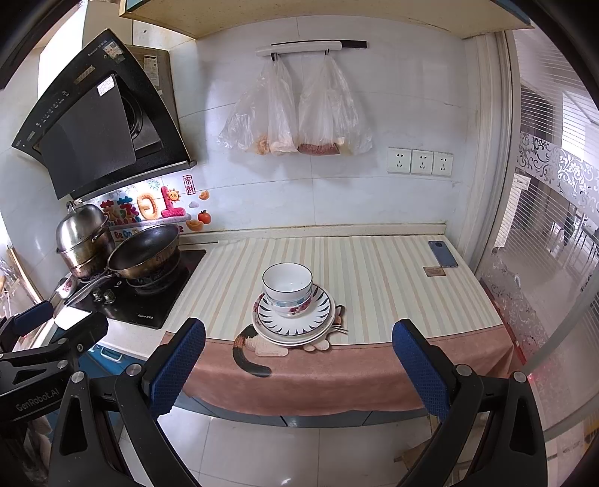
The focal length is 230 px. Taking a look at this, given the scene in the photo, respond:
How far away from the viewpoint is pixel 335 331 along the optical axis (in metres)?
0.548

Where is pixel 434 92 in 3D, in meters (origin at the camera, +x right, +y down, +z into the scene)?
(0.462, -0.550, 0.538)

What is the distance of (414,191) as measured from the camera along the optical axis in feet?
2.542

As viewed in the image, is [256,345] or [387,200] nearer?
[256,345]

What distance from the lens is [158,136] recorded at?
1.978ft

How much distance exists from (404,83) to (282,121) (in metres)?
0.432

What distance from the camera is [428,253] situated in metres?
0.765

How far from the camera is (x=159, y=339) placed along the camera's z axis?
1.791ft

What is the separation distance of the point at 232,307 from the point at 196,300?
136 mm

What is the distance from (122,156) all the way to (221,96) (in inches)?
14.88

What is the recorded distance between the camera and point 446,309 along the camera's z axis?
0.548 m

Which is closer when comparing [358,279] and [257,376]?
[257,376]

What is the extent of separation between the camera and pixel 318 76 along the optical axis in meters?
0.545

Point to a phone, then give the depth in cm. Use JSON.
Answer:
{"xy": [443, 254], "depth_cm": 74.5}

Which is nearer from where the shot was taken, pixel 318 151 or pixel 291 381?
pixel 291 381

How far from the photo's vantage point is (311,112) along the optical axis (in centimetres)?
59.0

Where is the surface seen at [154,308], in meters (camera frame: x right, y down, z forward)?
(-0.479, 0.178, 0.645)

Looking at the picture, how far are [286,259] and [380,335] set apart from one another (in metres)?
0.424
